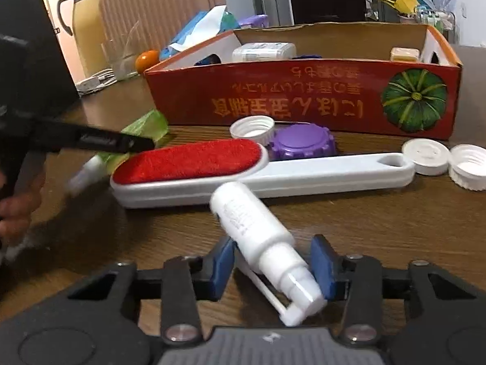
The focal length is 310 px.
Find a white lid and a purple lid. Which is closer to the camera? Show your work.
White lid: at (430, 155), depth ≈ 21.5 cm
Purple lid: at (302, 140), depth ≈ 24.3 cm
Comparison: 21.5 < 24.3
Closer to the camera: white lid
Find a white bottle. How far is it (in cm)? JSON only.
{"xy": [266, 244], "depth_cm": 13.1}
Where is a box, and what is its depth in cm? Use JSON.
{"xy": [354, 89], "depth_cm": 25.0}
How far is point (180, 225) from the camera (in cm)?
20.9
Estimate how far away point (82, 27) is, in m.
0.655
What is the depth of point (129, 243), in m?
0.199
